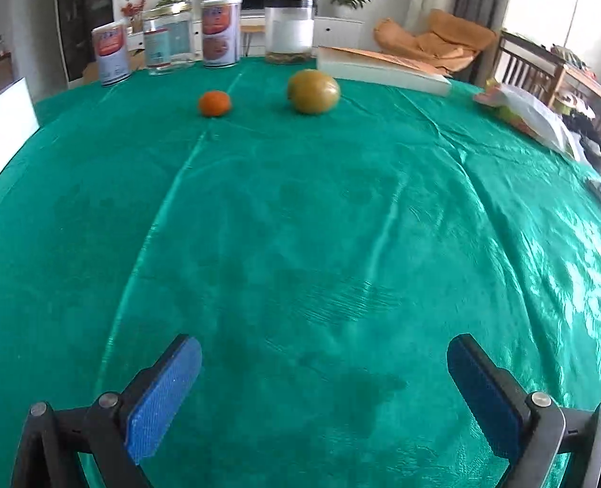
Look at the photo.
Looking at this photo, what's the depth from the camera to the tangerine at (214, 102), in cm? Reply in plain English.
26.0 cm or so.

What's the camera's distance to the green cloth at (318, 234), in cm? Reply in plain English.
17.2 cm from the camera.

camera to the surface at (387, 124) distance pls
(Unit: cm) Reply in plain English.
Roughly 27.7 cm from the viewpoint.

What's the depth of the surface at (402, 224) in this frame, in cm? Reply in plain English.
The camera is 18.1 cm from the surface at (402, 224).

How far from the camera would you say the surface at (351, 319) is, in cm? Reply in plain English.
That's 13.7 cm.

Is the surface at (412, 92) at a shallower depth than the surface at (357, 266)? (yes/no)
No

